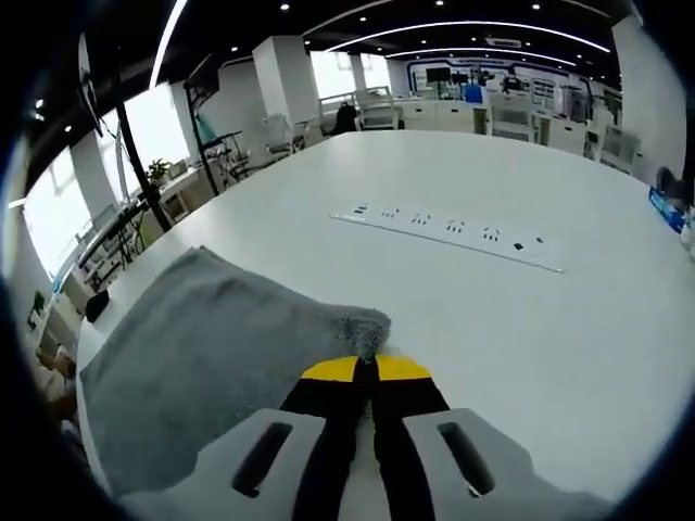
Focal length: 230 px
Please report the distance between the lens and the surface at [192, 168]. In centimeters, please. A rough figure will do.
Its depth is about 188 cm.

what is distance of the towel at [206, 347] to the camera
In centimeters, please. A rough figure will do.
Maybe 16 cm.

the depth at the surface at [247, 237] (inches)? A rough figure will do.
Approximately 12 in.

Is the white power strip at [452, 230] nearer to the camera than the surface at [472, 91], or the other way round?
The white power strip at [452, 230] is closest.

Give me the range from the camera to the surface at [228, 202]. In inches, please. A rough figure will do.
Close to 19 in.

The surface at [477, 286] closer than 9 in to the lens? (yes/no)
Yes

